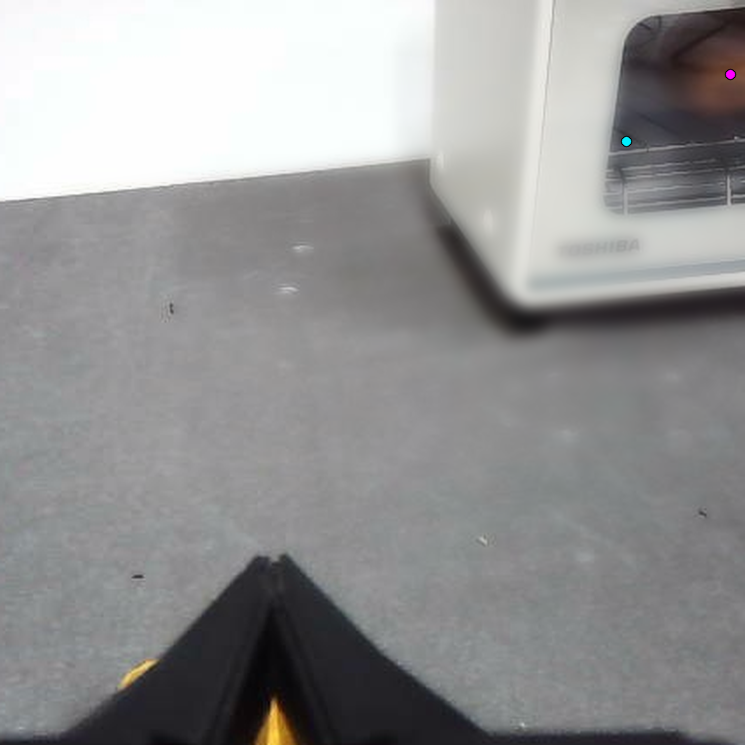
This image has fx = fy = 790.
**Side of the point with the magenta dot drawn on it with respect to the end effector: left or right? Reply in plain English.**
Right.

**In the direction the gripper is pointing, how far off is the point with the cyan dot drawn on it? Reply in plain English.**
Around 285 mm forward.

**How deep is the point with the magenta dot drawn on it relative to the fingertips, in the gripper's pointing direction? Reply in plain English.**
281 mm ahead.

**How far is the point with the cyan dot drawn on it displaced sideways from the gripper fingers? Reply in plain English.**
Probably 162 mm right.

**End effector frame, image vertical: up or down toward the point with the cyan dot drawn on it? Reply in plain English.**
Up from the camera's view.

